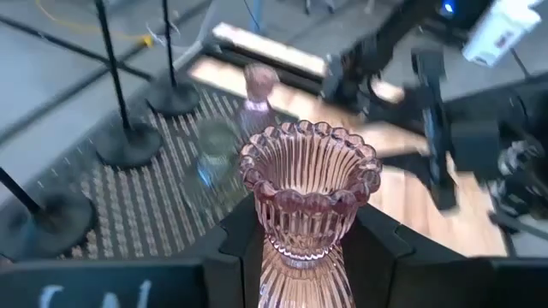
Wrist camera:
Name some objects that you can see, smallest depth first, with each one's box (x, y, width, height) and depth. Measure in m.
- black metal stand: [0, 168, 96, 92]; 0.227 m
- patterned gray mat: [31, 82, 216, 177]; 0.265 m
- black metal stand: [96, 0, 66, 169]; 0.292 m
- pink glass bottle: [238, 63, 41, 76]; 0.321 m
- black metal stand: [147, 0, 53, 116]; 0.354 m
- white plastic box: [462, 0, 79, 67]; 2.760 m

